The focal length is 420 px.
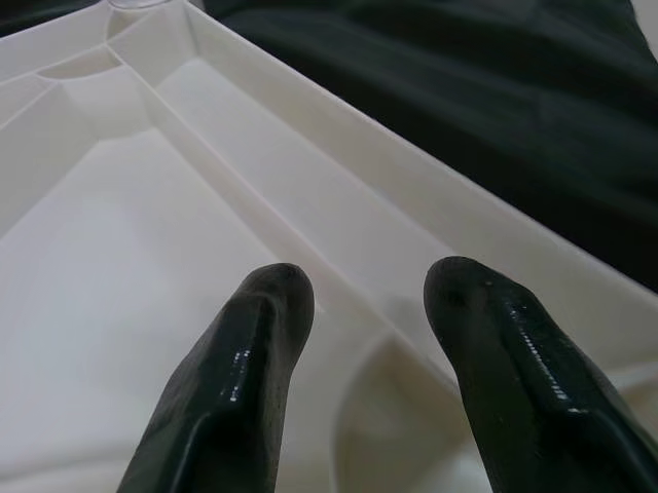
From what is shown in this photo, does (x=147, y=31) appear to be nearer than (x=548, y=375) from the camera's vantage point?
No

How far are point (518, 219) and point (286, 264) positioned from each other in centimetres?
7.2

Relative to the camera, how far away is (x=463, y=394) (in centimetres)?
8.6

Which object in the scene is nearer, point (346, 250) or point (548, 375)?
point (548, 375)

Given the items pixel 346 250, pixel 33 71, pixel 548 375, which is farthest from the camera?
pixel 33 71

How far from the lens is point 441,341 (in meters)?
0.098

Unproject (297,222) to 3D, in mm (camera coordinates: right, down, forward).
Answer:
(-12, -7, 148)

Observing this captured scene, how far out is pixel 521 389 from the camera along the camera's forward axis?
60 millimetres

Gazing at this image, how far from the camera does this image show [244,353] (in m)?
0.064

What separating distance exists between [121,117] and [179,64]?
0.047m

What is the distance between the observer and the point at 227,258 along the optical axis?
0.146 meters

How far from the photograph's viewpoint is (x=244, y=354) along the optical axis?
0.064 meters

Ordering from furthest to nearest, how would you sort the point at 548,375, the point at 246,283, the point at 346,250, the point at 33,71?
1. the point at 33,71
2. the point at 346,250
3. the point at 246,283
4. the point at 548,375

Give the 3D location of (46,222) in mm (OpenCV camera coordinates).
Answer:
(-114, -8, 168)

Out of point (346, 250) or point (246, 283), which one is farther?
point (346, 250)

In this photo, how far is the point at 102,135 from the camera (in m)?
0.197

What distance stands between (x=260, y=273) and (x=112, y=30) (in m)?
0.185

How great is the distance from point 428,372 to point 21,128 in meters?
0.184

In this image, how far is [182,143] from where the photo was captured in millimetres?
182

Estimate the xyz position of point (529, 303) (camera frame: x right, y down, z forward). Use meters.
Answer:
(0.034, 0.011, 0.072)

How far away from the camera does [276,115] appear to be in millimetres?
192
